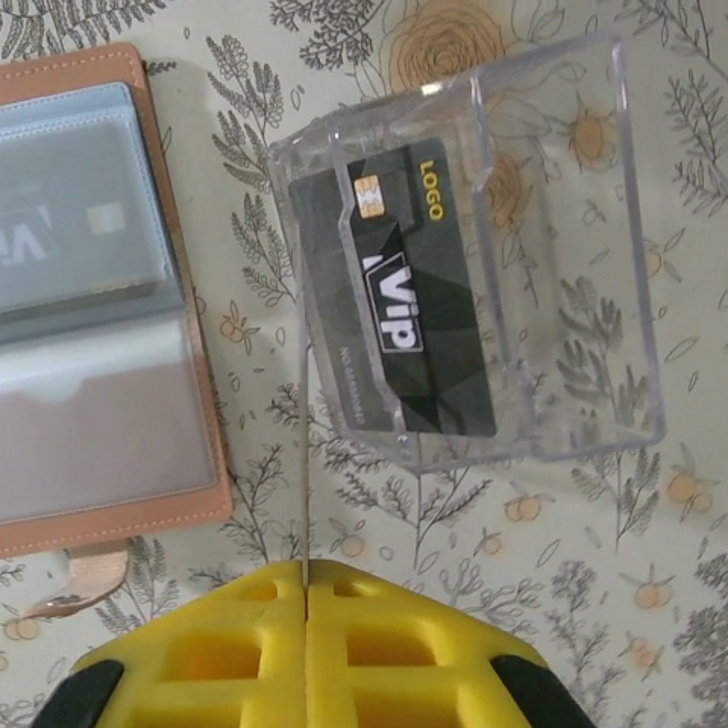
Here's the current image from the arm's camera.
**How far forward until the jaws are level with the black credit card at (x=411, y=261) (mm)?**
96 millimetres.

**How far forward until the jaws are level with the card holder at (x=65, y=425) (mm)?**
103 millimetres.

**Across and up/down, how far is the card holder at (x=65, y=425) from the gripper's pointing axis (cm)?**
Left by 7.9 centimetres, down by 3.2 centimetres.

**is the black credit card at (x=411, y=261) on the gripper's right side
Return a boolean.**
True

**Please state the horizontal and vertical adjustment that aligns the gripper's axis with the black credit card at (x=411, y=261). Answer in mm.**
Right by 32 millimetres, up by 27 millimetres.

